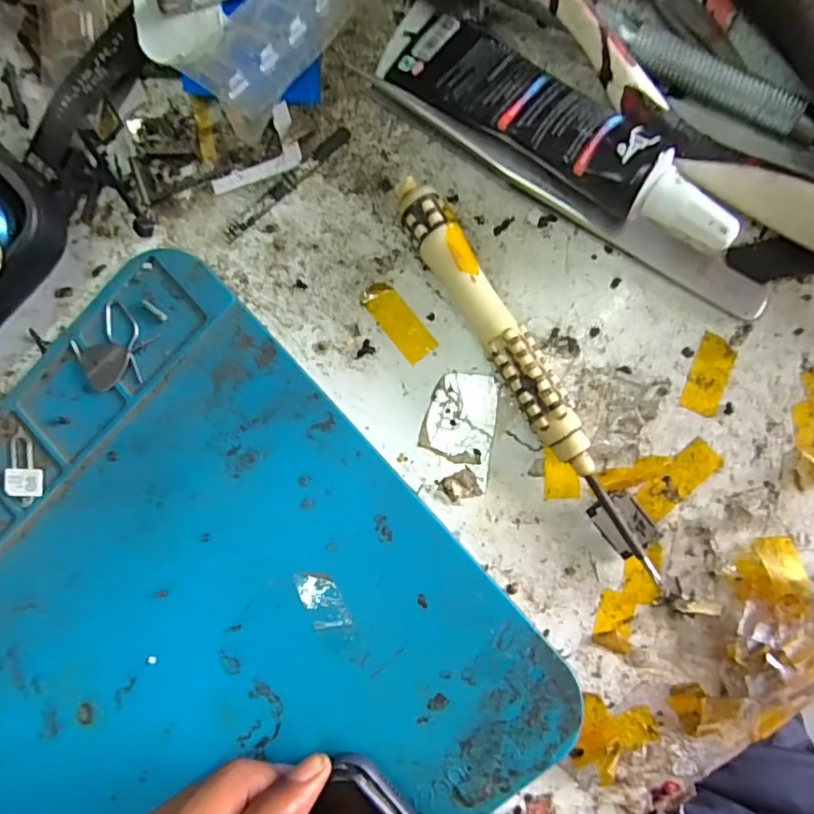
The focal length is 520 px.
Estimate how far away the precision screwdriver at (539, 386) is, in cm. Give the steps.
Edge pixels: (403, 178), (659, 588)
True span parallel to the image plane ~ 13.3 cm
Apparent span = sqrt((659 - 403)**2 + (588 - 178)**2) = 483 px
Depth = focal length * true span / apparent span = 520 * 13.3 / 483 = 14.3 cm
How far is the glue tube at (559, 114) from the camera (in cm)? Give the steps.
Edge pixels: (395, 33), (739, 236)
True span parallel to the image plane ~ 10.3 cm
Apparent span = sqrt((739 - 395)**2 + (236 - 33)**2) = 399 px
Depth = focal length * true span / apparent span = 520 * 10.3 / 399 = 13.4 cm
